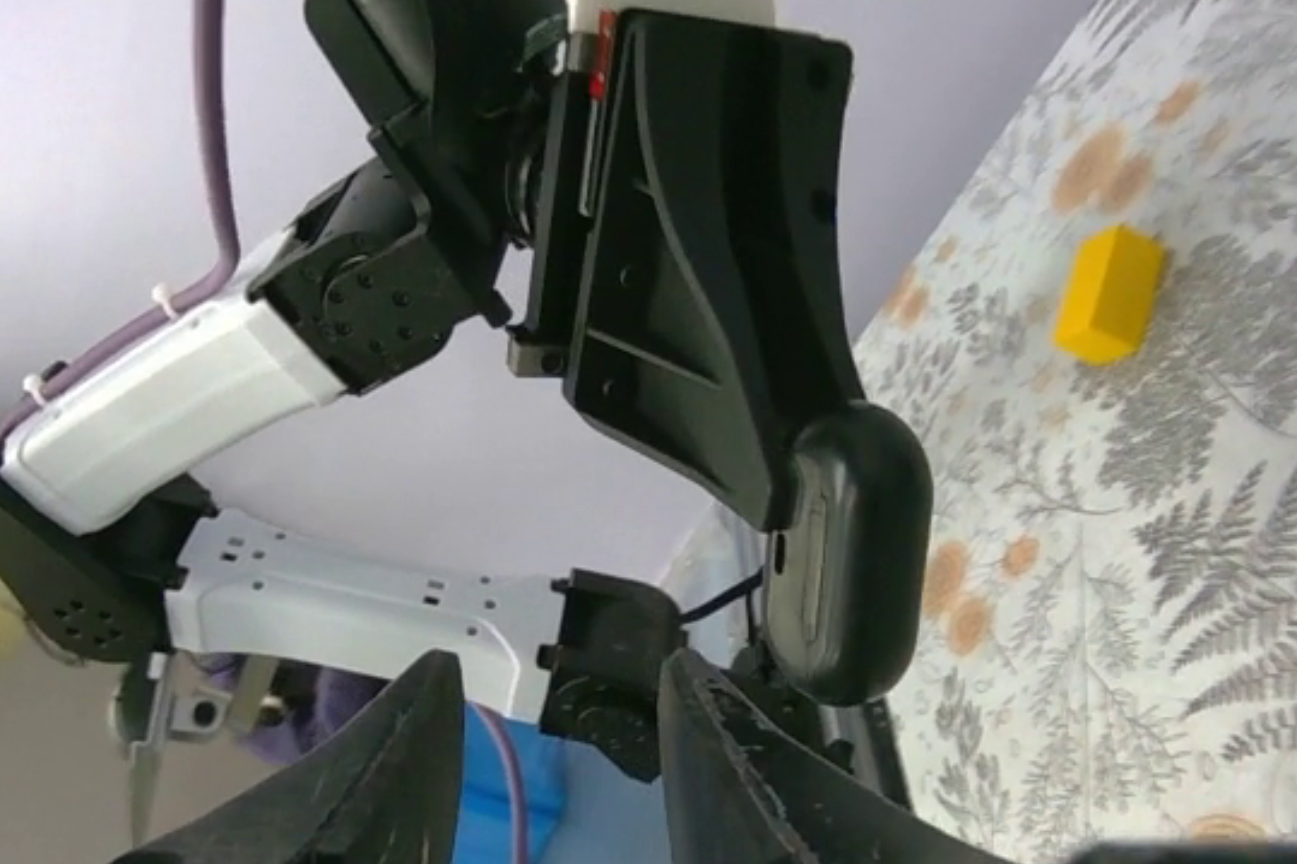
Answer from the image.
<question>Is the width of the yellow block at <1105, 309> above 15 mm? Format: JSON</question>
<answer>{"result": true}</answer>
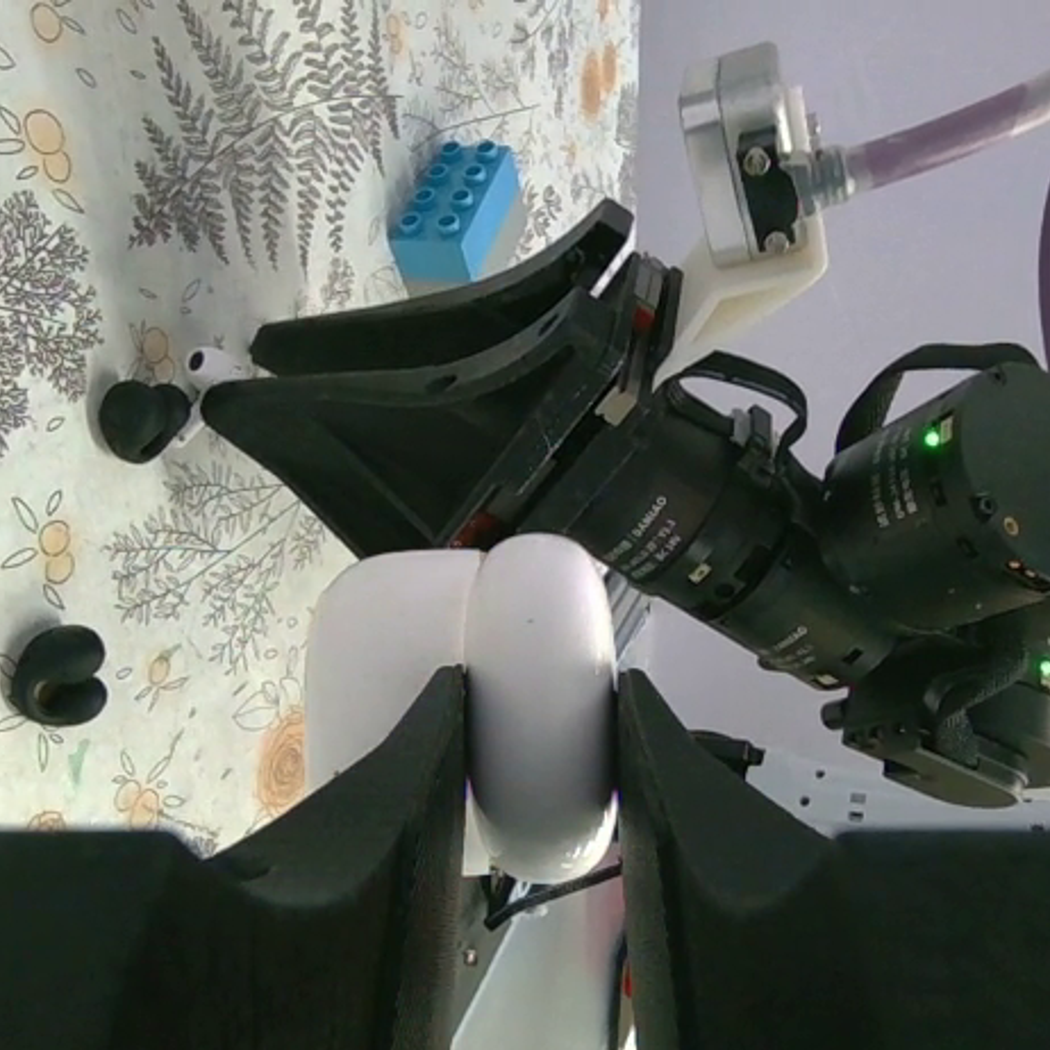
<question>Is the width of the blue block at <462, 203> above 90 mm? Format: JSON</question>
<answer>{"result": false}</answer>
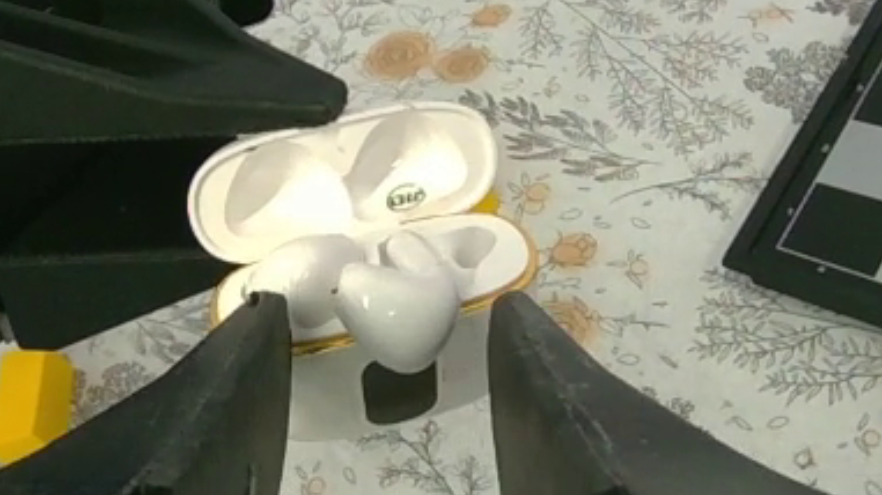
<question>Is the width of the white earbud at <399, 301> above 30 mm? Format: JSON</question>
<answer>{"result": false}</answer>
